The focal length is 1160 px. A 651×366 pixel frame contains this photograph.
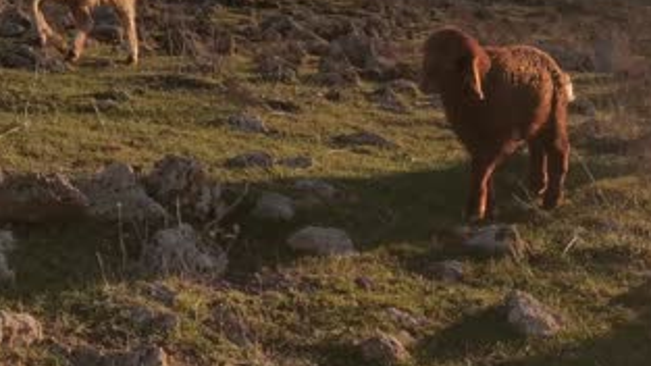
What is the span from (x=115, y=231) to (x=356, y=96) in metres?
6.45

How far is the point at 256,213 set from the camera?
707 cm

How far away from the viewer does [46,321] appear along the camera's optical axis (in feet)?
17.6

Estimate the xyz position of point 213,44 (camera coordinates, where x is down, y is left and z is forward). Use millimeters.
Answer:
(-1689, 1369, 14146)

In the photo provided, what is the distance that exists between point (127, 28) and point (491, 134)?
5.94 meters

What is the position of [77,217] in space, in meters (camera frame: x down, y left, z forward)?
(0.19, 1.36, 6.43)

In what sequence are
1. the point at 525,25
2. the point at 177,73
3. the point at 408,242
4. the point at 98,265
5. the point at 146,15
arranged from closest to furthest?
the point at 98,265 → the point at 408,242 → the point at 177,73 → the point at 146,15 → the point at 525,25

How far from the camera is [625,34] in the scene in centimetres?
2244

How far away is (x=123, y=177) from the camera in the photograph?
6706mm

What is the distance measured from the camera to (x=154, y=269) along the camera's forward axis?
6047mm

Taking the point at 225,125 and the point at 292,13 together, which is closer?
the point at 225,125

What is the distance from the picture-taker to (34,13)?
1127 centimetres

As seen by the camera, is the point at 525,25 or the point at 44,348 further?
the point at 525,25

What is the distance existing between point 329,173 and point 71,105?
259 centimetres

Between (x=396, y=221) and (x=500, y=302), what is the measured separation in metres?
1.37

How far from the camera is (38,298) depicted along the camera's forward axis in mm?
5549

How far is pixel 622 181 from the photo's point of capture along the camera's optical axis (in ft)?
31.5

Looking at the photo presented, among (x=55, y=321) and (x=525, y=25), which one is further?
(x=525, y=25)

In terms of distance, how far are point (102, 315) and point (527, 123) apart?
11.9ft

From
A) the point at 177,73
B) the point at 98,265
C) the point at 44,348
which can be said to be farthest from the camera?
the point at 177,73

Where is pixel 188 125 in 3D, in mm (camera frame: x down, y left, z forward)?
(-487, 1165, 9883)

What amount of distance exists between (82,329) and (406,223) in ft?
9.60

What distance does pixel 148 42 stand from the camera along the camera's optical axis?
46.4 ft
